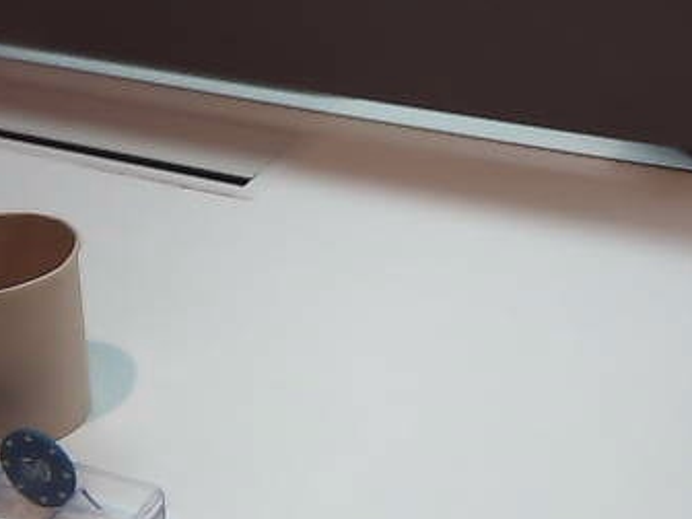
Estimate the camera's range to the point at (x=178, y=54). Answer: The point at (x=178, y=54) sits about 79.7 centimetres away.
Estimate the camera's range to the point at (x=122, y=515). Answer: The point at (x=122, y=515) sits about 41.3 centimetres away.
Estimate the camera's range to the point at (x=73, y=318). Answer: The point at (x=73, y=318) sits about 44.9 centimetres away.
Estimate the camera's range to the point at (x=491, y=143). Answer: The point at (x=491, y=143) sits about 73.1 centimetres away.
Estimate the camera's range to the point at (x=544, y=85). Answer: The point at (x=544, y=85) sits about 67.9 centimetres away.
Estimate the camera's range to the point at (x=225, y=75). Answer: The point at (x=225, y=75) sits about 78.9 centimetres away.
